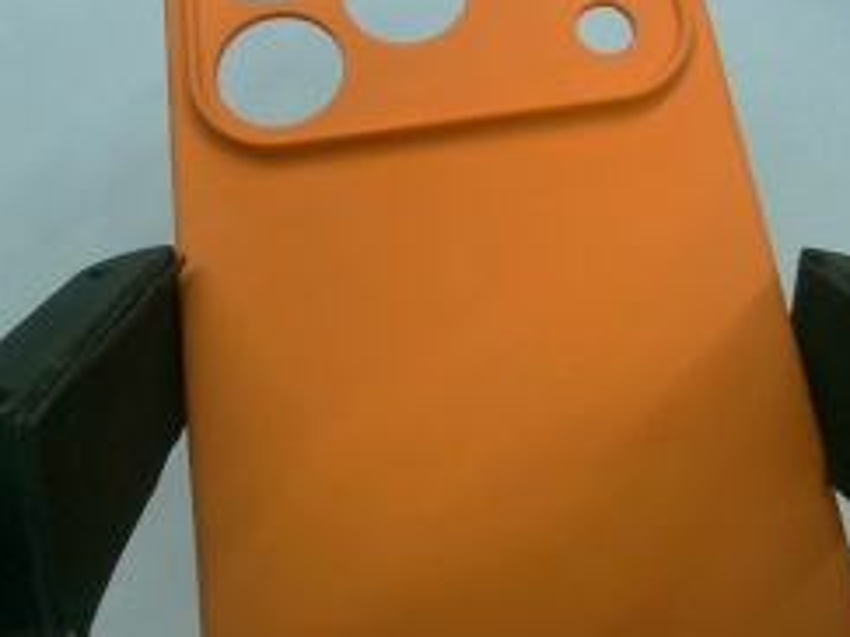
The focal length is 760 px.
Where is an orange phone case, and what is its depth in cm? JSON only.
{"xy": [508, 463], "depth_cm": 8.1}
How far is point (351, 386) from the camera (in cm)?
8.3
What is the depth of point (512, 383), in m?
0.083
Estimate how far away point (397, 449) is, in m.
0.081
